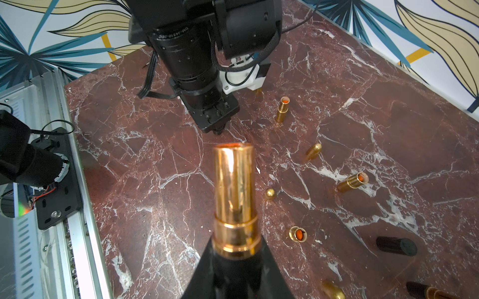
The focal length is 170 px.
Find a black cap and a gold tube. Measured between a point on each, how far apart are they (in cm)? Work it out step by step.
Black cap: at (395, 245), depth: about 23.2 cm
Gold tube: at (360, 179), depth: about 25.0 cm
Difference across the image: about 9.0 cm
Depth difference = 25.0 - 23.2 = 1.8 cm
Straight-line distance = sqrt(difference across the image^2 + depth difference^2) = sqrt(9.0^2 + 1.8^2) = 9.2 cm
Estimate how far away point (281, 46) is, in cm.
45.1
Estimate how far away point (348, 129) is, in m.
0.343
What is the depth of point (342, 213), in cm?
28.4
